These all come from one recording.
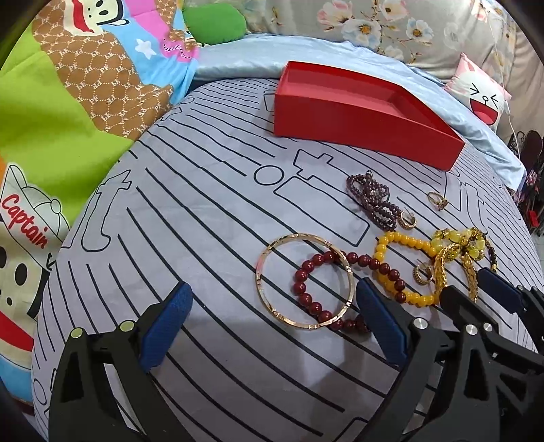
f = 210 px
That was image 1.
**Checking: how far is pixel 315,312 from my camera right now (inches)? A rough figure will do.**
4 inches.

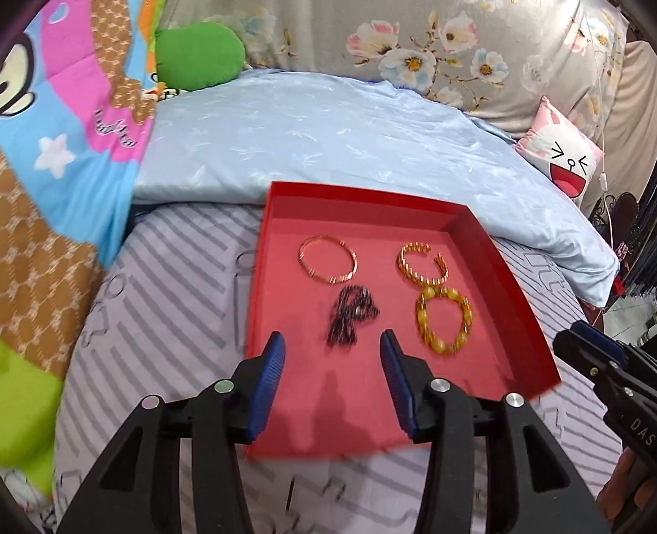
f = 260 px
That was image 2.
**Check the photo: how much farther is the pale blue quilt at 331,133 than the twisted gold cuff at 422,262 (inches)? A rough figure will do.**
5 inches.

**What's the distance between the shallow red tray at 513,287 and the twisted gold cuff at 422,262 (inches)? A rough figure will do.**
4 inches.

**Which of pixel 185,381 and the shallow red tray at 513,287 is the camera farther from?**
The shallow red tray at 513,287.

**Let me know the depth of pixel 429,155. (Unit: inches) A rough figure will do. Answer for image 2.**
17 inches.

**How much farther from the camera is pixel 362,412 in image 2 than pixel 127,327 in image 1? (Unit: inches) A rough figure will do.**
4 inches.

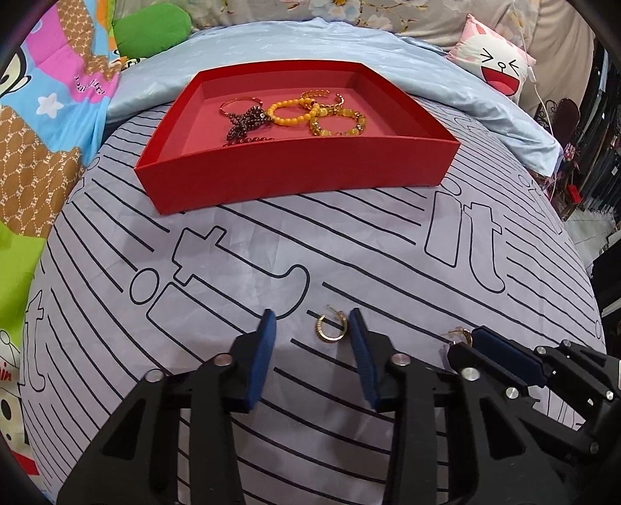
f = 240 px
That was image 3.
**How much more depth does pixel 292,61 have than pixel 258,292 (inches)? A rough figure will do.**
5 inches.

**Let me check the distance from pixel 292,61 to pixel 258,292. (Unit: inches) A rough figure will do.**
12 inches.

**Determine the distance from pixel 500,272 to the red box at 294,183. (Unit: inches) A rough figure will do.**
7 inches.

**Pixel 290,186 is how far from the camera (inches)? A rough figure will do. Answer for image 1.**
7 inches.

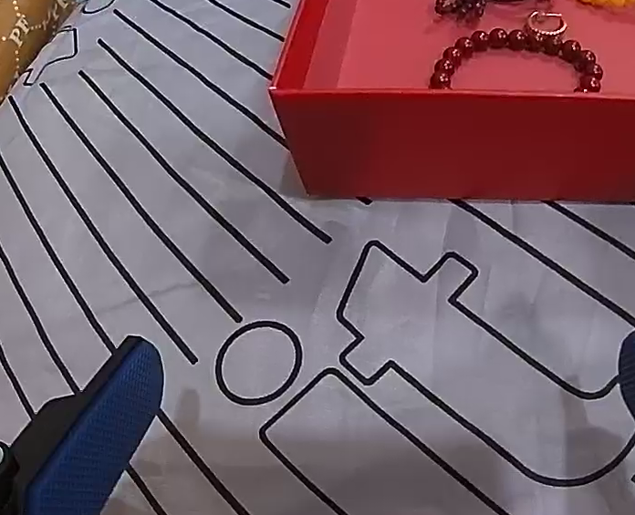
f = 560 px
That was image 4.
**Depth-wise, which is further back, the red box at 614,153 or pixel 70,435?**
The red box at 614,153.

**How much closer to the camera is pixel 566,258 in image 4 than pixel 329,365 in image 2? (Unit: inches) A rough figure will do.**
1 inch.

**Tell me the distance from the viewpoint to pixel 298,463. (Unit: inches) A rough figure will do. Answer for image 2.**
5 inches.

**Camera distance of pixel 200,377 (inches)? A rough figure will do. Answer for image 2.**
6 inches.

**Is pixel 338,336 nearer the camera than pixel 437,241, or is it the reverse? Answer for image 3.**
Pixel 338,336.

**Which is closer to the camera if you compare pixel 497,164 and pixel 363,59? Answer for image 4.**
Pixel 497,164.

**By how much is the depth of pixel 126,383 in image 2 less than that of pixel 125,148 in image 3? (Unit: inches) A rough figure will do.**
3 inches.

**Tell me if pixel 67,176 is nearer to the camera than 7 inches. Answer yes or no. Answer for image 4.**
No.

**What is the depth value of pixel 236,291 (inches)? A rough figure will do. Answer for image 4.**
7 inches.

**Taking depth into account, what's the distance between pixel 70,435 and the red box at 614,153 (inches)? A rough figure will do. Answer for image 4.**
6 inches.

